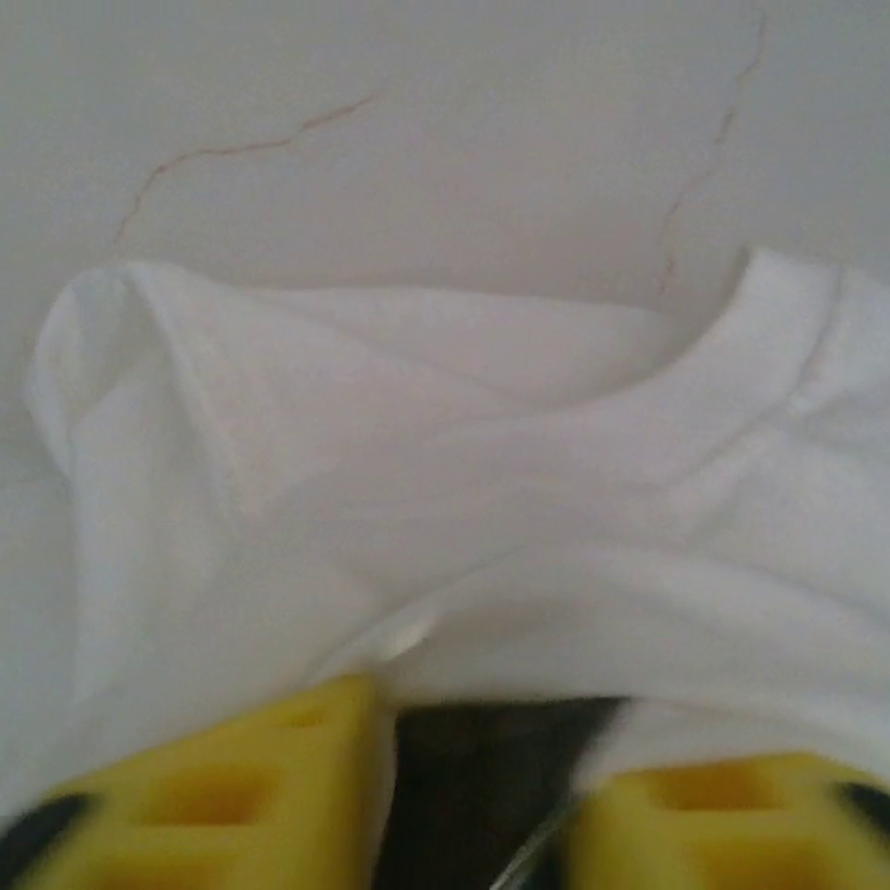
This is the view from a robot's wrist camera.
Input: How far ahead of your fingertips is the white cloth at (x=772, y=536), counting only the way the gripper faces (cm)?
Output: The white cloth: 9.0 centimeters.
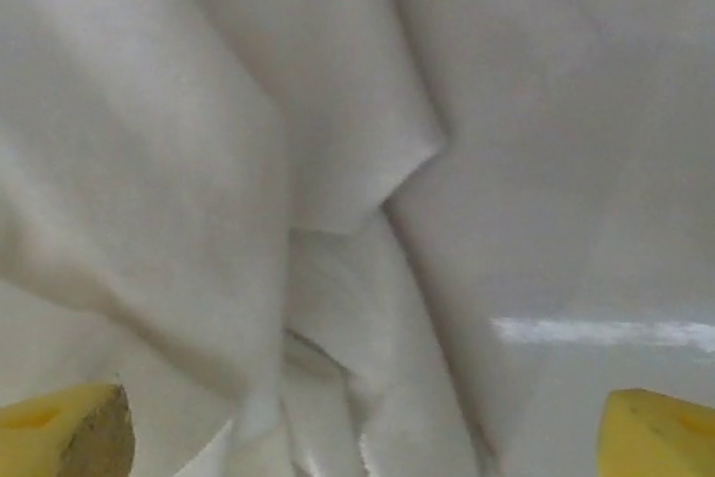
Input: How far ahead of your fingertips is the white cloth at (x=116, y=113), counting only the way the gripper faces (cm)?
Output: The white cloth: 5.2 centimeters.
